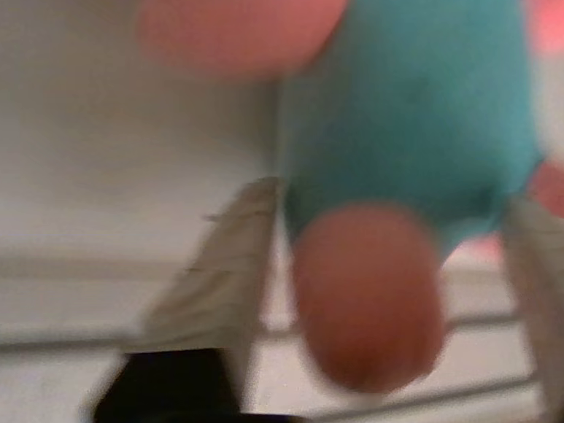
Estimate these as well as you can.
**Question:** Tell me if the spot at pixel [77, 338] is beyond 300 millimetres from the camera.
1: Yes
2: No
**Answer:** 2

**Question:** Camera-to-spot at pixel [28, 147] range?
1: 118 millimetres
2: 169 millimetres
**Answer:** 2

**Question:** Can you tell how far the spot at pixel [33, 30] is from the camera?
1: 471 millimetres
2: 280 millimetres
3: 166 millimetres
4: 99 millimetres
**Answer:** 3

**Question:** The spot at pixel [471, 364] or the spot at pixel [35, 86], farther from camera?
1: the spot at pixel [35, 86]
2: the spot at pixel [471, 364]
**Answer:** 2

**Question:** Judge whether the spot at pixel [87, 90] lies more than 77 millimetres away from the camera.
1: Yes
2: No
**Answer:** 1

